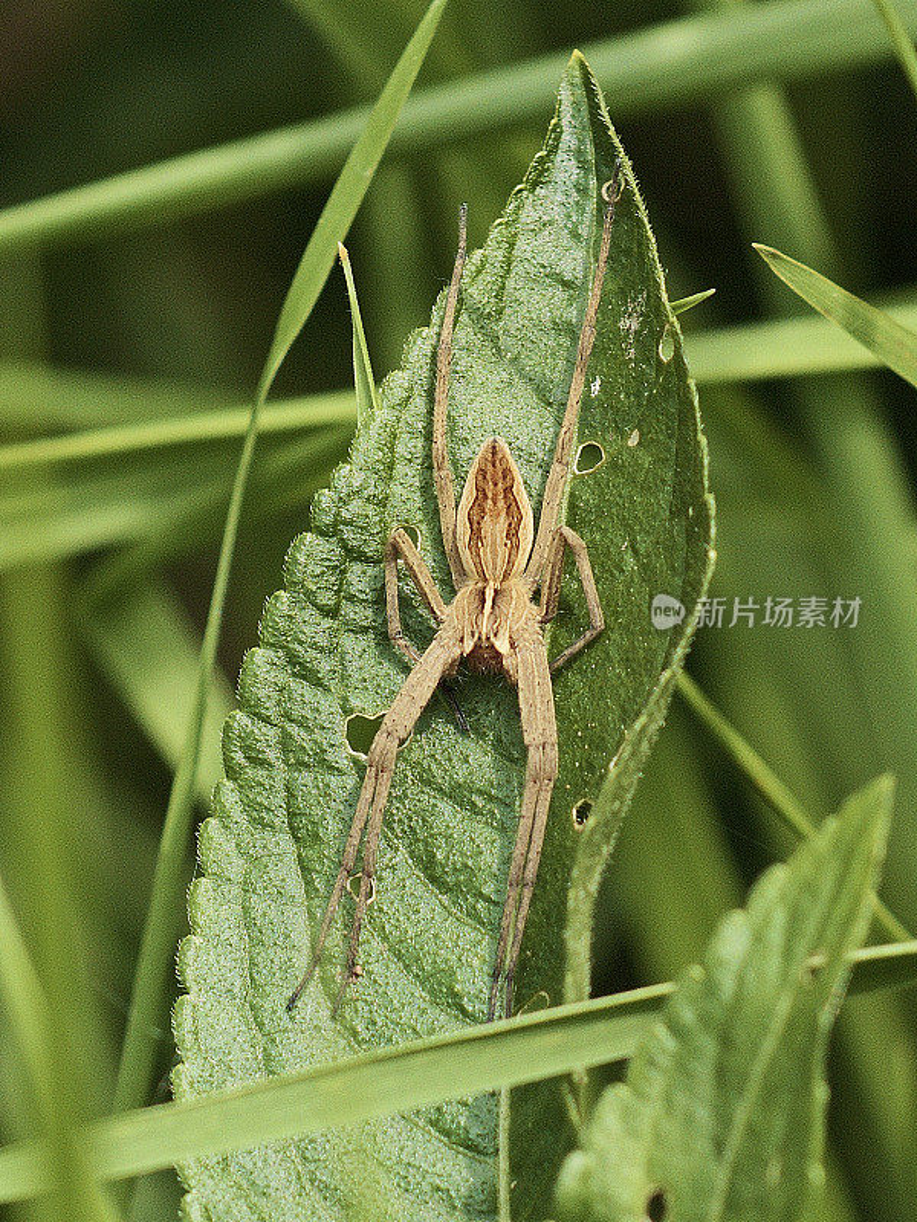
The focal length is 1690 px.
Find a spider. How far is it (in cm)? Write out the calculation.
Position in the image: (483, 627)
Opposite edges: (336, 1005), (618, 168)
Apparent size = √((618 − 336)² + (1005 − 168)²) = 883 px
Real size ≈ 4.8 cm
Depth = focal length × real size ÷ apparent size = 1690 × 4.8 ÷ 883 = 9.2 cm
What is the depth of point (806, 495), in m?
0.113
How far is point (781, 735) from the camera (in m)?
0.110
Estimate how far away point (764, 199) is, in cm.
11.0
